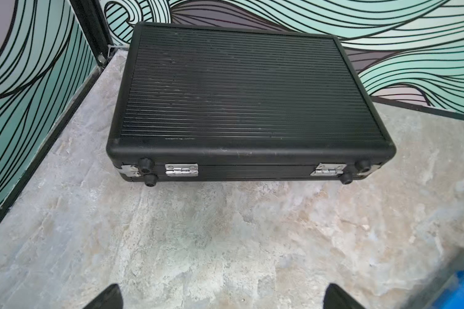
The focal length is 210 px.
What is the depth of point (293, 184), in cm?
26.2
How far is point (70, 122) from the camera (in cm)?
27.7
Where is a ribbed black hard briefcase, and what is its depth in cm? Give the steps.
Pixel: (244, 96)
Edges: (117, 102), (381, 120)
Size in the image = sqrt((381 - 117)^2 + (120 - 102)^2) = 265 px
Actual size ≈ 29.1 cm
Distance from the camera = focal length * actual size / size in the image = 210 * 29.1 / 265 = 23.1 cm
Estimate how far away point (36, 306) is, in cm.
18.7
